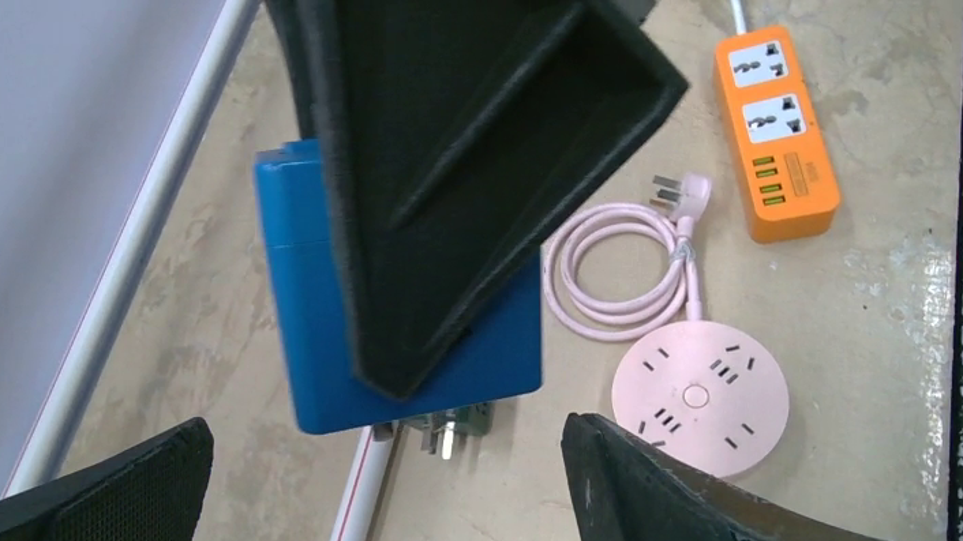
Forward distance along the gripper's pointing direction, fingertips to the orange power strip? In inches, please.

Approx. 9.8in

Is the orange power strip to the gripper's left or to its right?

Right

